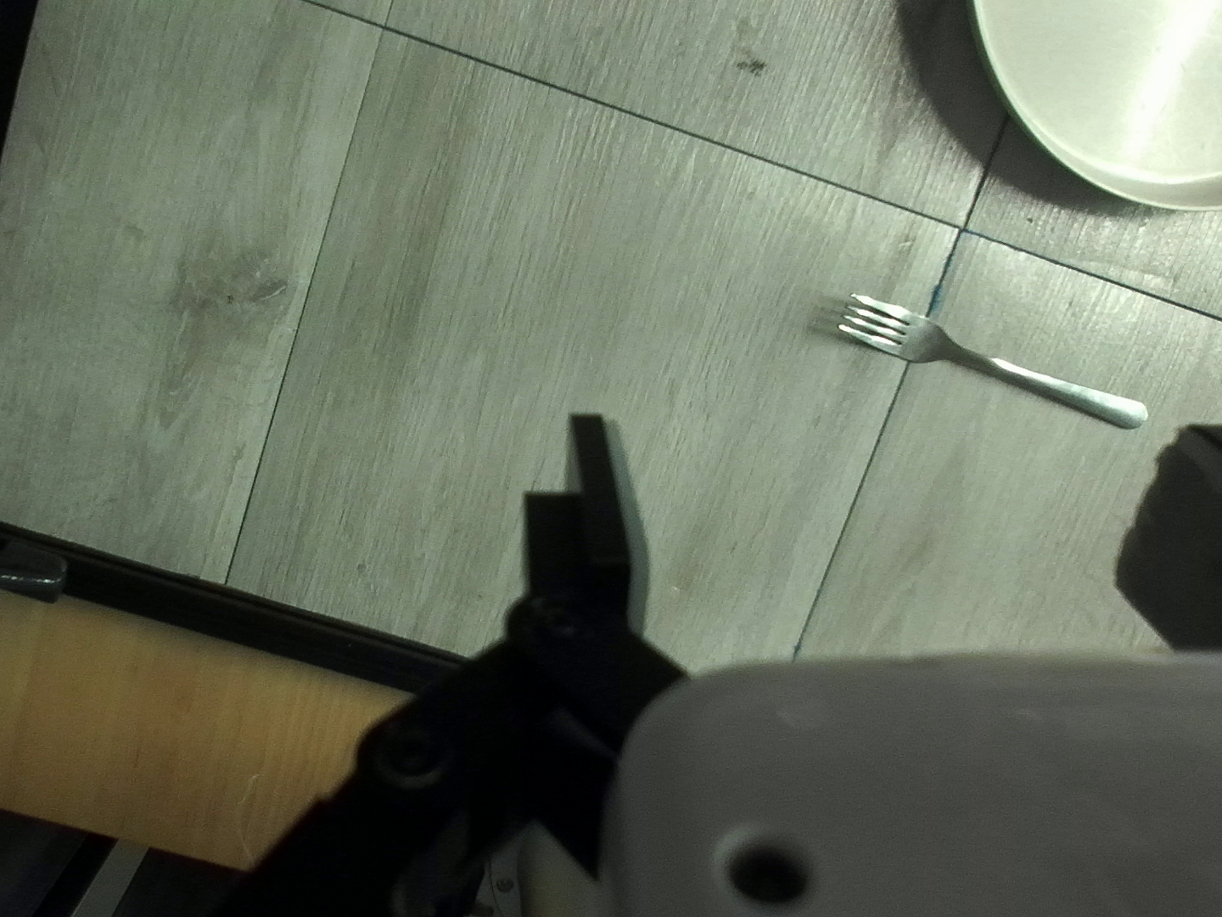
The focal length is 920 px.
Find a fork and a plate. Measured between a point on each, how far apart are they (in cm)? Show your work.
Fork: at (894, 329), depth ≈ 47.2 cm
Plate: at (1165, 90), depth ≈ 45.7 cm
Offset across the image ≈ 17.6 cm
Depth offset = 47.2 − 45.7 = 1.5 cm
Straight-line distance = √(offset across the image² + depth offset²) = √(17.6² + 1.5²) = 17.7 cm
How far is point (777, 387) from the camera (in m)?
0.477
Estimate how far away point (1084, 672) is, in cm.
8.0
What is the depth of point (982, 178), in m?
0.462
